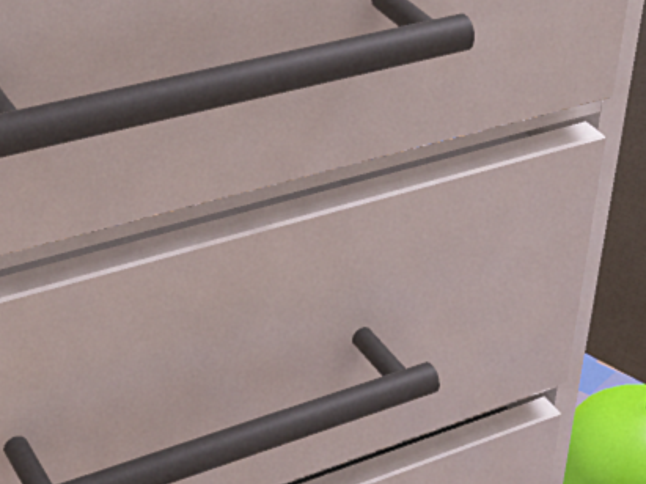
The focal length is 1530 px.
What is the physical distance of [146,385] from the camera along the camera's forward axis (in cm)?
49.7

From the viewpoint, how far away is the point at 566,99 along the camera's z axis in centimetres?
52.4

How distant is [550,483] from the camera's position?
2.165ft

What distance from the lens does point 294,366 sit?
527 millimetres

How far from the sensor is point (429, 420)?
57.8cm

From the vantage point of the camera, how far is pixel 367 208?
0.504 m

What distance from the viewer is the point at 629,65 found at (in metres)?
0.547
